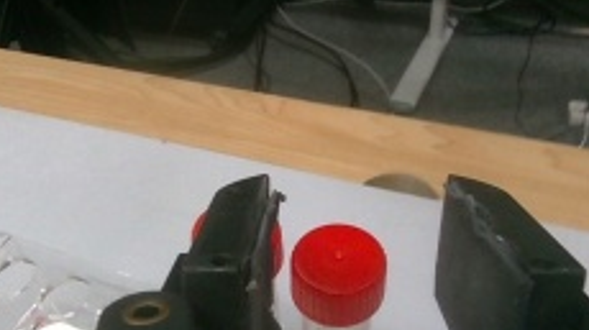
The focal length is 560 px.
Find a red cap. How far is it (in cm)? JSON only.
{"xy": [336, 257], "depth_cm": 12.0}
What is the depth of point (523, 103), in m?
1.427
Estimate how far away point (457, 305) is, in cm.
9.4
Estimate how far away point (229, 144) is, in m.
0.390
